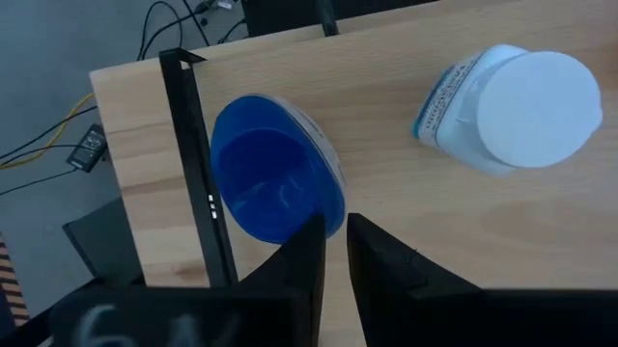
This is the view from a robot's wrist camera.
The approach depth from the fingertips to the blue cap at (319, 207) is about 0.8 centimetres.
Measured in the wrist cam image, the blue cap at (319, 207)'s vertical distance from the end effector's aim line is 0.5 centimetres up.
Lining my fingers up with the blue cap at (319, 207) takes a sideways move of 0.7 centimetres left.
